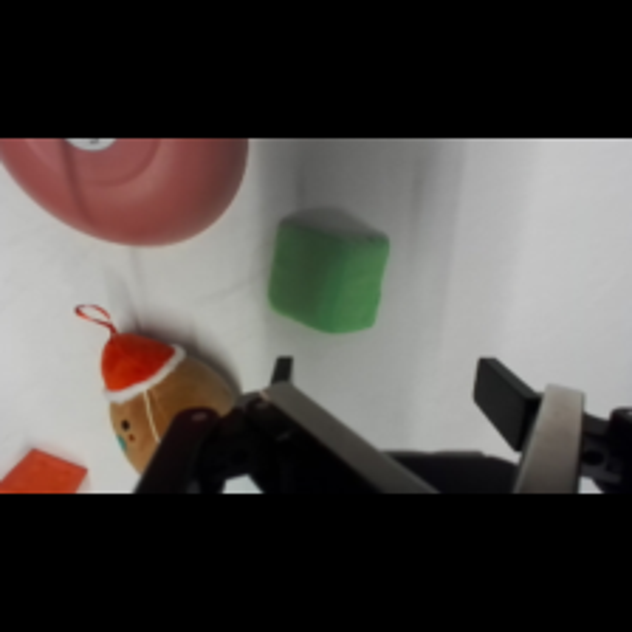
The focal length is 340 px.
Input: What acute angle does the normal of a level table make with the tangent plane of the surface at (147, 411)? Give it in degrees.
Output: about 63°
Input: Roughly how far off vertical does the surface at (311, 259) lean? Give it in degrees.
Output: about 60°
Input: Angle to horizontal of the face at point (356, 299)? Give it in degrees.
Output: about 37°
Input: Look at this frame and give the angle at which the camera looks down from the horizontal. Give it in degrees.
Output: about 72°
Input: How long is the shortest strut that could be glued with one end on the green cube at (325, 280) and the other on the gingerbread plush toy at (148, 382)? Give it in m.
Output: about 0.07 m
